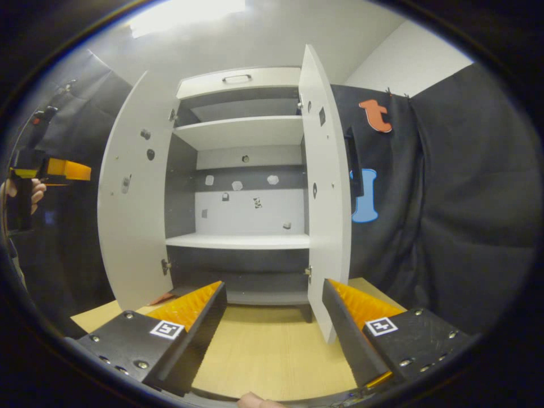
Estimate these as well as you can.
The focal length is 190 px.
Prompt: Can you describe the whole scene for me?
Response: A white cabinet with both doors wide open stands on a light wood-look surface, its shelves empty and its insides dotted with small dark and grey stickers. Two gripper jaws with orange pads reach in from the bottom, and black cloth hangs on both sides. A hand is partly visible at the left beside another black and orange device.

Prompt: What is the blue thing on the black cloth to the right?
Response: It's a flat blue shape with a lighter outline, resembling a letter I.

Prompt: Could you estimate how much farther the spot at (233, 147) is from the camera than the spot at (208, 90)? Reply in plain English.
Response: Just about 9.7 inches.

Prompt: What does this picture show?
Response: It shows a fisheye view of an open, empty white cabinet with a gripper's orange-padded jaws in front of it.

